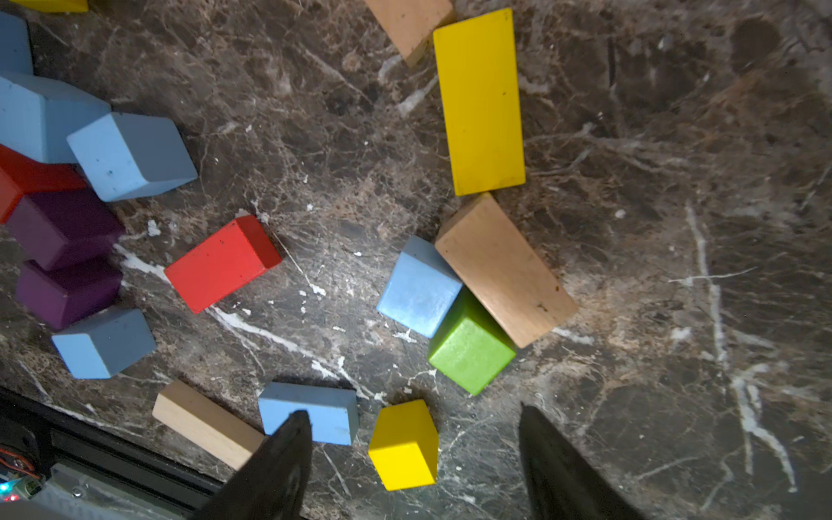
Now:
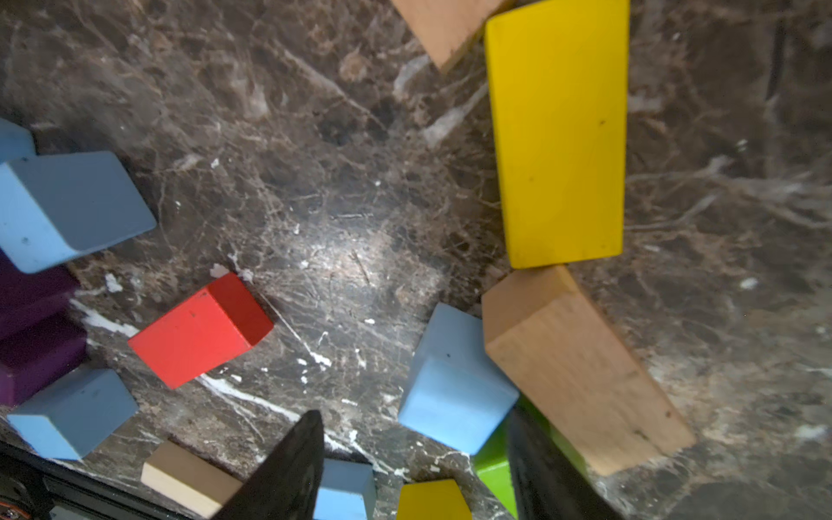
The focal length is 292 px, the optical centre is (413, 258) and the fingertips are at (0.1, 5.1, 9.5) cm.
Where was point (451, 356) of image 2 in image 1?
[416, 255]
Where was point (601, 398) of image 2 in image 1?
[513, 278]
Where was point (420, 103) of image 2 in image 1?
[395, 86]
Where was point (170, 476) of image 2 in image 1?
[181, 407]
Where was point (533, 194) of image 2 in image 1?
[466, 141]
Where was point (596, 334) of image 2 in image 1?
[504, 227]
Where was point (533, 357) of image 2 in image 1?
[466, 248]
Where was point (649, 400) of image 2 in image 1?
[544, 277]
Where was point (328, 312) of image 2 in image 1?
[326, 247]
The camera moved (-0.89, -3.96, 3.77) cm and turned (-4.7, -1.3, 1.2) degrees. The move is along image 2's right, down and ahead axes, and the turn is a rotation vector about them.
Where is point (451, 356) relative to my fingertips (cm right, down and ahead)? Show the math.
Match in image 1: (416, 255)
Lens distortion: small
Without the rotation = (416, 255) rotated by (4.7, 1.3, -1.2) degrees = (422, 231)
Disparity in y = 231 - 356 = -125 px
Pixels from centre = 231 - 258 = -27 px
Depth = (focal length × move down - pixels from centre × move ahead) / disparity = (292 × (-3.96) - (-27) × 3.77) / (-125) = (-1156.32 - (-101.79)) / (-125) = -1054.53 / (-125) = 8.4 cm
Right of the camera = (x - centre x) × depth / focal length = (451 - 413) × 8.4 / 292 = 1.1 cm
Down from the camera = (y - centre y) × depth / focal length = (356 - 258) × 8.4 / 292 = 2.8 cm
Offset = (right, down, depth) - fingertips = (1.1, 2.8, 8.4) - (0.1, 5.1, 9.5) = (1.0, -2.3, -1.1) cm
Between the fingers? no
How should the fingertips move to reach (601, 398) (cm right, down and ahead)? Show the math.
Match in image 1: (513, 278)
Lens distortion: small
Without the rotation = (513, 278) rotated by (4.7, 1.3, -1.2) degrees = (520, 252)
Disparity in y = 252 - 398 = -146 px
Pixels from centre = 252 - 258 = -6 px
Depth = (focal length × move down - pixels from centre × move ahead) / disparity = (292 × (-3.96) - (-6) × 3.77) / (-146) = (-1156.32 - (-22.62)) / (-146) = -1133.7 / (-146) = 7.8 cm
Right of the camera ≈ 5.0 cm
Down from the camera ≈ 3.5 cm
Offset = (right, down, depth) - fingertips = (5.0, 3.5, 7.8) - (0.1, 5.1, 9.5) = (4.9, -1.6, -1.7) cm
Between the fingers? no
